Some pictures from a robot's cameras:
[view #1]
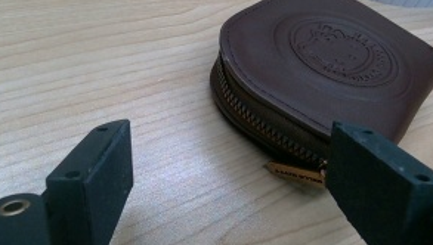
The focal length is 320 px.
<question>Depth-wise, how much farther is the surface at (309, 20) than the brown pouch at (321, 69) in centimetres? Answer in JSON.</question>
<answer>{"answer_cm": 2.3}</answer>
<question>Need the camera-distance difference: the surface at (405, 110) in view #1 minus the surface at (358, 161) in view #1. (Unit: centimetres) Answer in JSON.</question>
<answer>{"answer_cm": 4.7}</answer>
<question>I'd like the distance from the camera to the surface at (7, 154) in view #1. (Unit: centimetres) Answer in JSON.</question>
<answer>{"answer_cm": 11.7}</answer>
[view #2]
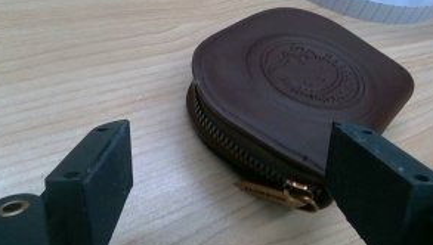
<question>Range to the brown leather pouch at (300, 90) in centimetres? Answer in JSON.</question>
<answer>{"answer_cm": 14.0}</answer>
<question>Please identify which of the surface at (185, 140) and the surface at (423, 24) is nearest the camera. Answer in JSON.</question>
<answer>{"answer": "surface at (185, 140)"}</answer>
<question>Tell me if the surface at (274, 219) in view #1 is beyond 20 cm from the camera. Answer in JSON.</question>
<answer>{"answer": false}</answer>
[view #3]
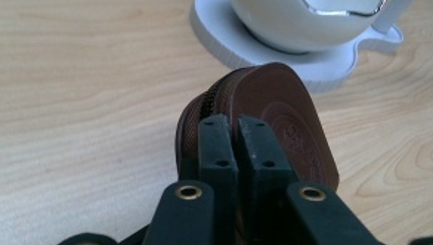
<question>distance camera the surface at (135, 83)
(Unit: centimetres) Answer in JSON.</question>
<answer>{"answer_cm": 22.9}</answer>
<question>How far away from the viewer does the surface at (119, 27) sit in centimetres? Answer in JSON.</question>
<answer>{"answer_cm": 26.4}</answer>
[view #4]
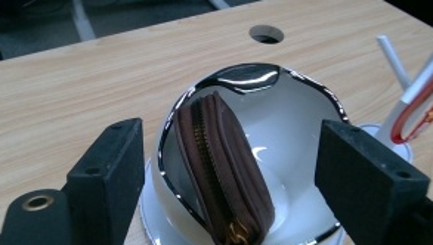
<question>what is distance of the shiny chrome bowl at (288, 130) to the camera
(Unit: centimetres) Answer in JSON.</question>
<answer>{"answer_cm": 25.3}</answer>
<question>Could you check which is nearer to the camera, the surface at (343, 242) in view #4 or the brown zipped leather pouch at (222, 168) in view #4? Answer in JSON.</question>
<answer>{"answer": "brown zipped leather pouch at (222, 168) in view #4"}</answer>
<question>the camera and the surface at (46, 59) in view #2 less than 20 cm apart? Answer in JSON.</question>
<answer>{"answer": true}</answer>
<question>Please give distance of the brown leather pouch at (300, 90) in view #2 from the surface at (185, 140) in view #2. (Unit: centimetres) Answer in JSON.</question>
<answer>{"answer_cm": 5.6}</answer>
